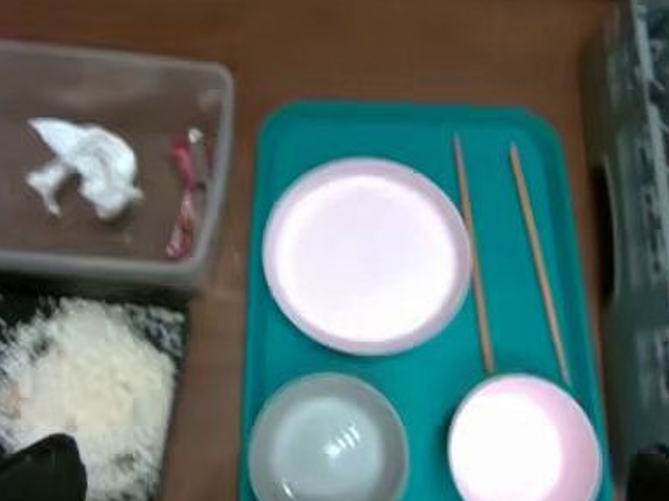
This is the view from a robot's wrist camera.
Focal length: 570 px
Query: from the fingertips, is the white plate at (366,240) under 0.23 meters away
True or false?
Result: False
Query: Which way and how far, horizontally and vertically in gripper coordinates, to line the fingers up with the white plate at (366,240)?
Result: 0.007 meters right and 0.141 meters down
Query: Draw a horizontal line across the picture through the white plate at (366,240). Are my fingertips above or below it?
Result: Below
